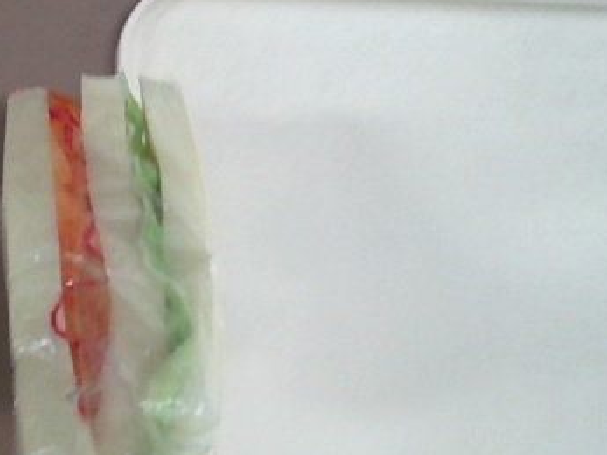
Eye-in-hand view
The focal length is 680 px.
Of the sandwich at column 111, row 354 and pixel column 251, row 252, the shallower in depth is the sandwich at column 111, row 354.
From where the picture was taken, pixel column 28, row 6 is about 11 in away.
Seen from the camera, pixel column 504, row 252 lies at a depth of 14 in.
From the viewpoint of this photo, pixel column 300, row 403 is 14 in away.
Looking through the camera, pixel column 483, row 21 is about 13 in away.
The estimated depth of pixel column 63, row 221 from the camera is 6 in.
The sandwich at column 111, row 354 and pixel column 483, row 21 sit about 10 in from each other.
